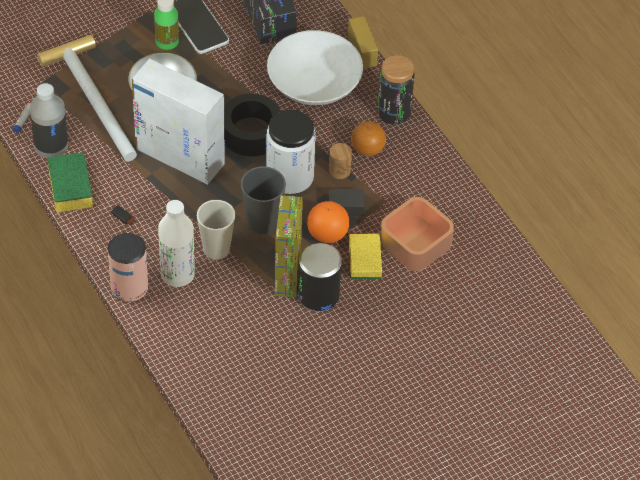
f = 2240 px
**Tell me the distance between the camera and the spot at (262, 409). (in centimetres) Just the number.**
382

**How far does the phone at (200, 25) lie from the point of view of this shot (centimetres)? Just the number.**
434

**Where along the depth axis is the bowl at (315, 67), counting from the camera (centimetres)? Just the number.**
429

**the spot at (359, 169) further than 670 cm from cam
(Y/N)**
N.

**Work out how far the can at (319, 277) is from the camera's viewpoint. (in centimetres) Just the number.**
386

**The cup at (216, 228) is how far from the camera (centimetres)? Just the number.**
401

**Depth check: is the spot at (351, 2) in front of the spot at (581, 319) from the camera's point of view? (Y/N)**
N.

**So how far away from us is the spot at (347, 71) in this picture (centimetres)? Just the number.**
426

